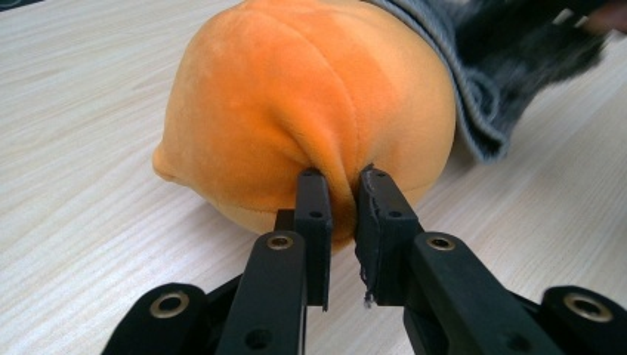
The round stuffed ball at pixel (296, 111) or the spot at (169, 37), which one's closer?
round stuffed ball at pixel (296, 111)
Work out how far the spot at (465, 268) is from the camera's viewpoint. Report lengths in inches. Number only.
2.5
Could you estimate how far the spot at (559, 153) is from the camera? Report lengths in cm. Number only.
23.2
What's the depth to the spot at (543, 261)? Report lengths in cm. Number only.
18.4
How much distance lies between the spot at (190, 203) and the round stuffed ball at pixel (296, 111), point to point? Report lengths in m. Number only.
0.128
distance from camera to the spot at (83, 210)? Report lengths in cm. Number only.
18.8
